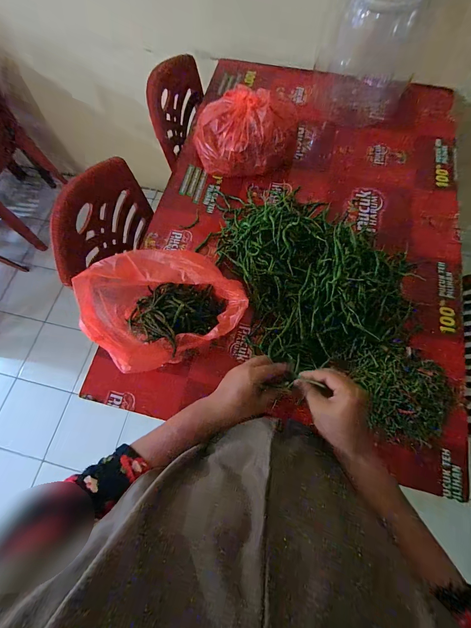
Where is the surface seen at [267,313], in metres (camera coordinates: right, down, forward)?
(0.071, -0.002, 0.641)

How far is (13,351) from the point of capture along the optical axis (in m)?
1.462

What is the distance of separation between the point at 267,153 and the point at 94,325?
24.20 inches

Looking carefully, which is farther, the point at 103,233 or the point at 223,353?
the point at 103,233

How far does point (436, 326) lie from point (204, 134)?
770 millimetres

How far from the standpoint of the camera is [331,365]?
0.614 meters

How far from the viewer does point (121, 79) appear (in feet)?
4.345

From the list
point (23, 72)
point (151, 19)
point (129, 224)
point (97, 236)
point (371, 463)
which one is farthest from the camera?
point (23, 72)

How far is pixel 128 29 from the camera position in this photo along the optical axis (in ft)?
3.735

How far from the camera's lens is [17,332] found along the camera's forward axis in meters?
1.482

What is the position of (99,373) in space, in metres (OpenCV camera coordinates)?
(-0.303, 0.132, 0.623)

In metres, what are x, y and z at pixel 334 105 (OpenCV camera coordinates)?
(0.333, -0.703, 0.939)

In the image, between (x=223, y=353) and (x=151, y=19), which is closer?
(x=223, y=353)

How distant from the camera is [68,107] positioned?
1.491 metres

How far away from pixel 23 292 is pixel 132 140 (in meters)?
1.076

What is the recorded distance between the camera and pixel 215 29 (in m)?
1.270

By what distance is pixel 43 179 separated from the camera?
172.8 centimetres

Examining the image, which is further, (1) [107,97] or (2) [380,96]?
(1) [107,97]

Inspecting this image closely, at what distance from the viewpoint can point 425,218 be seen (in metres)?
0.778

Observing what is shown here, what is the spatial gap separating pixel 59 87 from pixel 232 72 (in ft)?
3.487

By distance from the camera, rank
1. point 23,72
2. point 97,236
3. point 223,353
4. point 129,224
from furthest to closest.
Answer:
point 23,72 → point 129,224 → point 97,236 → point 223,353

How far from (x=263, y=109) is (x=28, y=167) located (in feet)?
5.411

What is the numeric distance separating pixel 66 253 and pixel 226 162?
48.3cm
